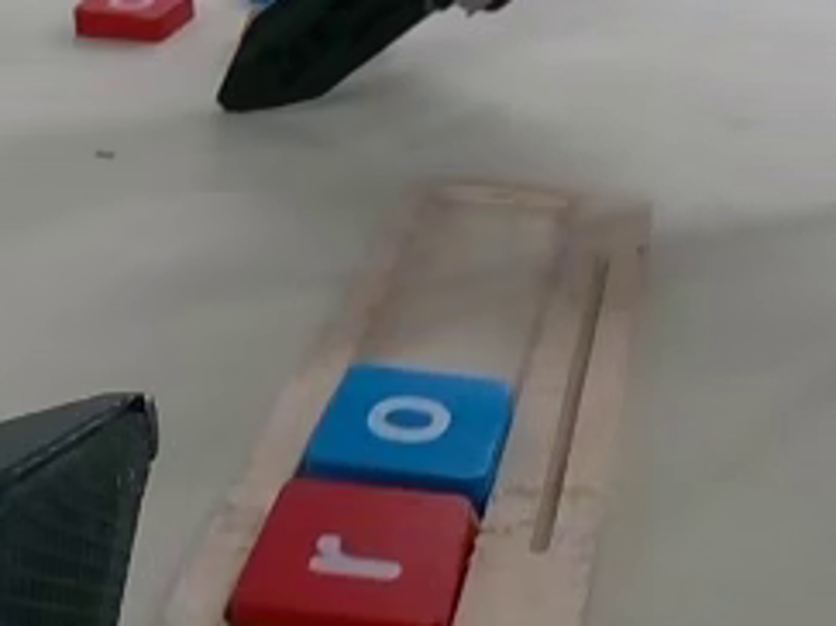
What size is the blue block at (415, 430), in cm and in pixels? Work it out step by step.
Actual size ≈ 3.5 cm
Edges: (323, 413), (499, 446)
Size in the image = sqrt((499 - 323)^2 + (446 - 413)^2) = 179 px
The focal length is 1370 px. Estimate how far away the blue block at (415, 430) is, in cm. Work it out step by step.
Depth = focal length * actual size / size in the image = 1370 * 3.5 / 179 = 26.8 cm
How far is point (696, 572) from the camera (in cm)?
24.7
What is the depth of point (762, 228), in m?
0.368
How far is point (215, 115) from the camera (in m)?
0.429
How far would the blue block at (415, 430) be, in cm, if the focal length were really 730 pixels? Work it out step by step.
Depth = focal length * actual size / size in the image = 730 * 3.5 / 179 = 14.3 cm
